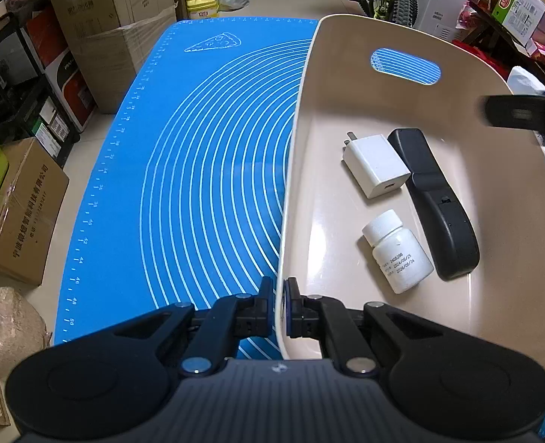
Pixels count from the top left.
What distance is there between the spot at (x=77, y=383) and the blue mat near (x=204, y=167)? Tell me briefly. I get 24.6 cm.
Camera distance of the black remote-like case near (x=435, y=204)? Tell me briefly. That's 23.3 cm.
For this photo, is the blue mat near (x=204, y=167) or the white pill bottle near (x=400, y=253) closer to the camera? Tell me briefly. Closer: the white pill bottle
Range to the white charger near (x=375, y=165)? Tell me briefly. 23.8 cm.
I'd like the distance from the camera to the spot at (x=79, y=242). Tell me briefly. Estimated at 23.1 cm.
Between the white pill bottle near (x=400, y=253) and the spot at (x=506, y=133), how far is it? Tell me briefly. About 17.2 cm, straight-line.
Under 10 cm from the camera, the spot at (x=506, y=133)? no
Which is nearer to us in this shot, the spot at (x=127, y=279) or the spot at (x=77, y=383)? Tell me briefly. The spot at (x=77, y=383), it seems.
